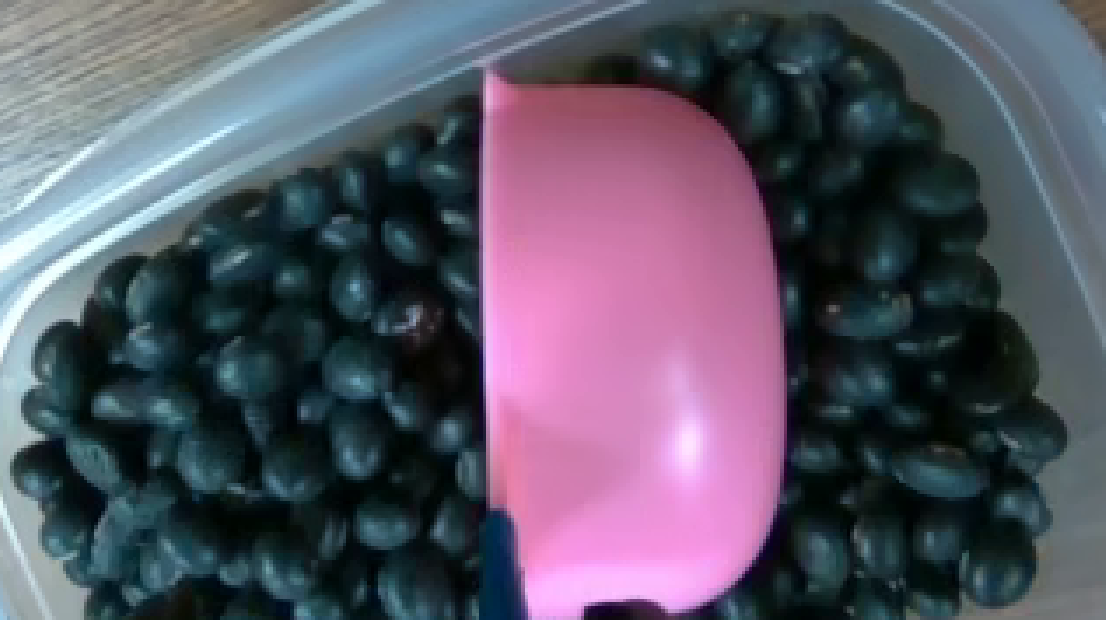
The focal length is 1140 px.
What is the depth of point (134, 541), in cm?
16.1
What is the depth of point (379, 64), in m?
0.131
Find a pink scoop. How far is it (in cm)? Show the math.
Pixel: (638, 390)
Endpoints: (484, 351), (781, 339)
Span in the image = √((781 − 484)² + (351 − 339)²) = 297 px
True span ≈ 3.6 cm
Distance = focal length × true span ÷ span in the image = 1140 × 3.6 ÷ 297 = 13.8 cm
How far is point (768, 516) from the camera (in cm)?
13.5
